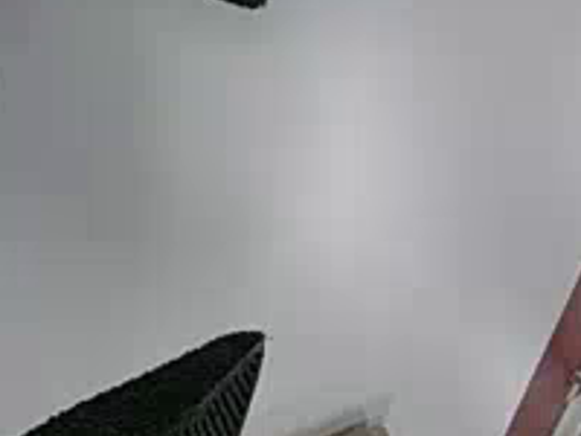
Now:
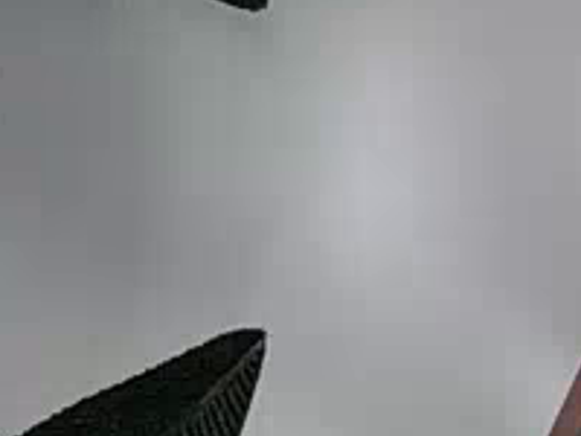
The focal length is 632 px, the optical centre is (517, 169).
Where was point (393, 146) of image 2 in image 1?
[342, 141]
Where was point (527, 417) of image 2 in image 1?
[488, 411]
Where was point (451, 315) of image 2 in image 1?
[407, 309]
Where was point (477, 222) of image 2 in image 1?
[432, 217]
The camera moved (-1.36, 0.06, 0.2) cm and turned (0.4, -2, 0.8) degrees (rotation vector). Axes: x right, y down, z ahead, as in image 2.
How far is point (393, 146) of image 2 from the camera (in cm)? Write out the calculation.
In image 1: (342, 141)
Lens distortion: small
With the camera's turn undone = (342, 141) rotated by (-0.4, 2, -0.8) degrees = (365, 148)
Shift in x = 365 - 393 = -28 px
Pixels from centre = 365 - 517 = -152 px
Depth = (focal length × move right - pixels from centre × move ahead) / shift = (632 × (-1.36) - (-152) × 0.2) / (-28) = (-859.52 - (-30.4)) / (-28) = -829.12 / (-28) = 29.6 cm
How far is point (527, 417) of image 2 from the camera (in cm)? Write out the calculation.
In image 1: (488, 411)
Lens distortion: small
With the camera's turn undone = (488, 411) rotated by (-0.4, 2, -0.8) degrees = (513, 416)
Shift in x = 513 - 527 = -14 px
Pixels from centre = 513 - 517 = -4 px
Depth = (focal length × move right - pixels from centre × move ahead) / shift = (632 × (-1.36) - (-4) × 0.2) / (-14) = (-859.52 - (-0.8)) / (-14) = -858.72 / (-14) = 61.3 cm
